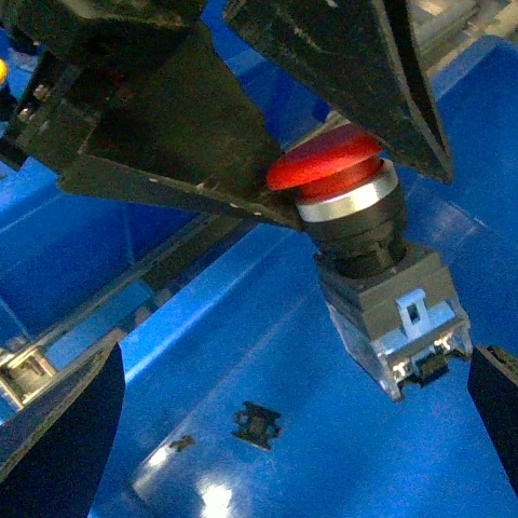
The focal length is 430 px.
Tell me how to nudge the arm so it's aiming right at the red button @ (368, 248). Answer in a sentence.

The end effector points straight at the red button @ (368, 248) after shifting 2.1 cm right and 1.5 cm up.

Advance the TCP 6 cm along its approach direction: would it remain short of the red button @ (368, 248)?

no

